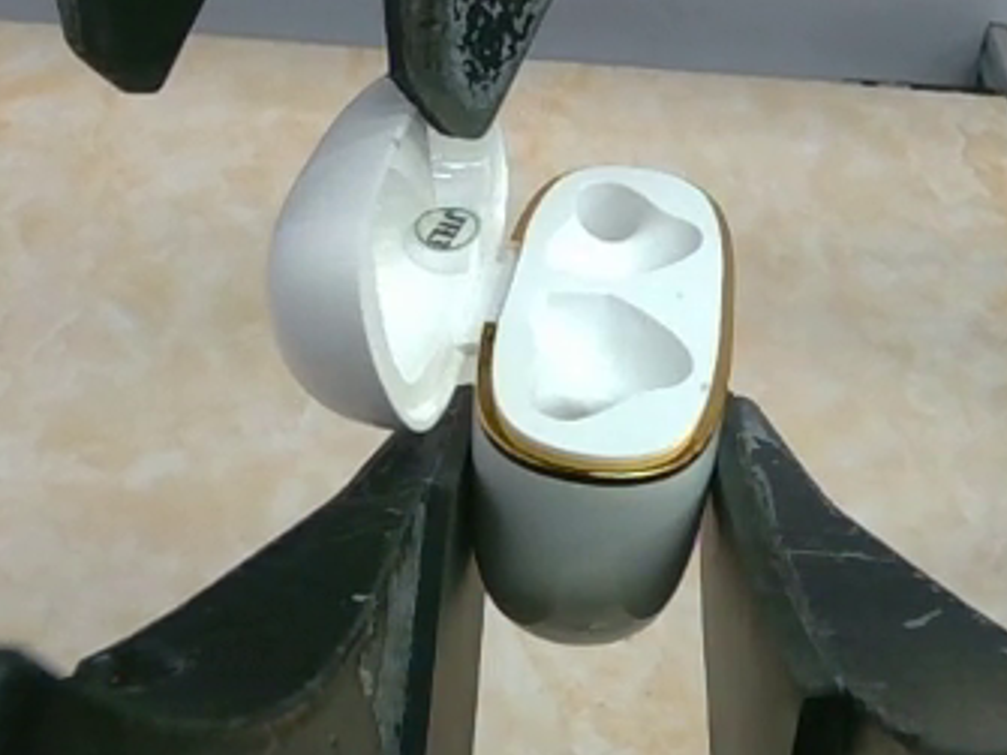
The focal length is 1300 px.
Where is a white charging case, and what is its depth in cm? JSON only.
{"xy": [569, 305], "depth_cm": 12.2}
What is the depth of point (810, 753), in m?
0.062
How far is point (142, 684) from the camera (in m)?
0.069
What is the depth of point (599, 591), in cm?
11.6
